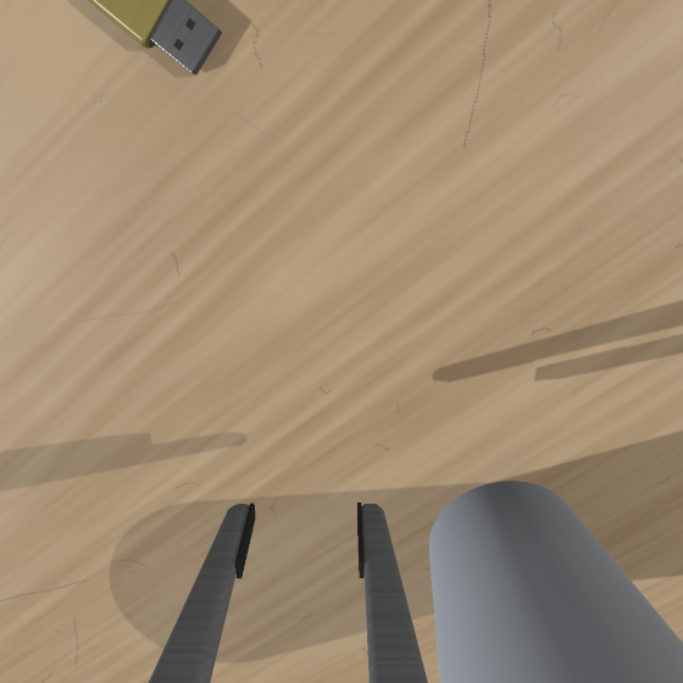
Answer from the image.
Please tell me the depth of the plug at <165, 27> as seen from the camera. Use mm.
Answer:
117
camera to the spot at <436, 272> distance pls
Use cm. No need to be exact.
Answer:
15
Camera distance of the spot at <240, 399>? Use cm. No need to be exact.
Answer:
16
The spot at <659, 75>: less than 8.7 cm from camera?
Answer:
no
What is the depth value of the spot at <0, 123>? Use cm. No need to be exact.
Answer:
13
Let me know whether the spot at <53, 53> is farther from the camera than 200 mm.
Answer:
no
